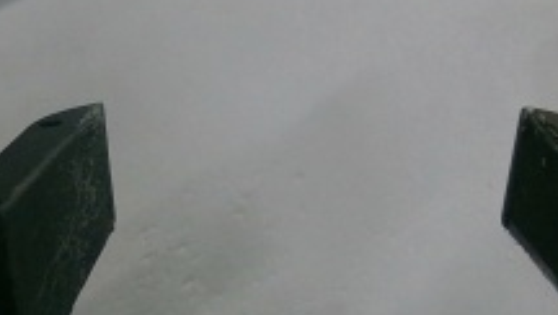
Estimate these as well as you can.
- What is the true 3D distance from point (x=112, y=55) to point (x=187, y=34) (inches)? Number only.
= 0.9
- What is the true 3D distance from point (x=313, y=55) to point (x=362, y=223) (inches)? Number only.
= 2.1
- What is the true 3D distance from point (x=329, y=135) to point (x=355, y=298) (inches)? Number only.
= 1.8
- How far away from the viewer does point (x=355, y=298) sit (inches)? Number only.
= 5.7
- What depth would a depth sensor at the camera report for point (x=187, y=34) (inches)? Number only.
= 6.6
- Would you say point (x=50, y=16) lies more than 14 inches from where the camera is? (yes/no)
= No.
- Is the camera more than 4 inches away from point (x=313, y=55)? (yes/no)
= Yes.
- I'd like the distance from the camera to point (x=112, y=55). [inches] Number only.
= 6.4
